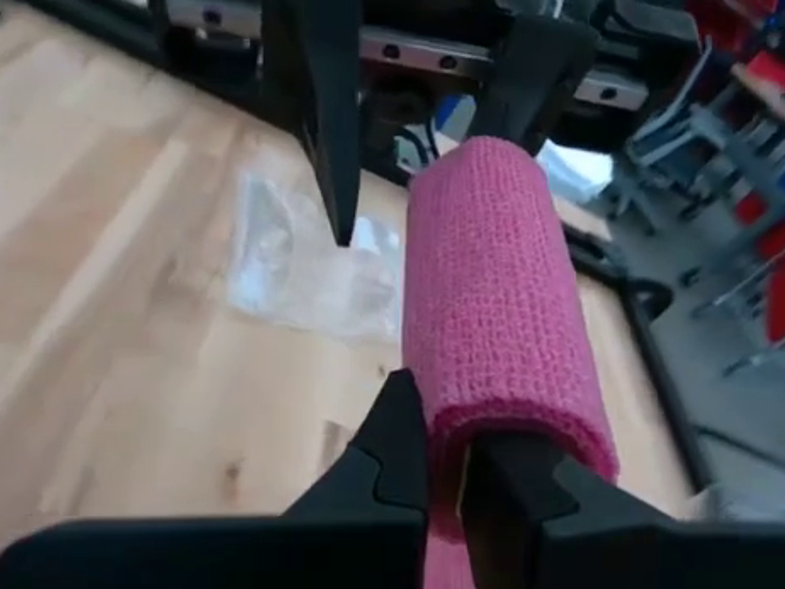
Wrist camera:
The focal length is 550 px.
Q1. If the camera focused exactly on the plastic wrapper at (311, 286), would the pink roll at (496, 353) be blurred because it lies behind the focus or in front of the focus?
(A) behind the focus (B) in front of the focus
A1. B

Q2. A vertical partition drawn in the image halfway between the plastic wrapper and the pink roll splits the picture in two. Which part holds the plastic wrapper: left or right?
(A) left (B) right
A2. A

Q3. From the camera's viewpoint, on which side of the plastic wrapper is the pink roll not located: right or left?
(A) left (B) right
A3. A

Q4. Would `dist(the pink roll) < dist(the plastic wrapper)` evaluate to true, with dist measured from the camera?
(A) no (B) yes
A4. B

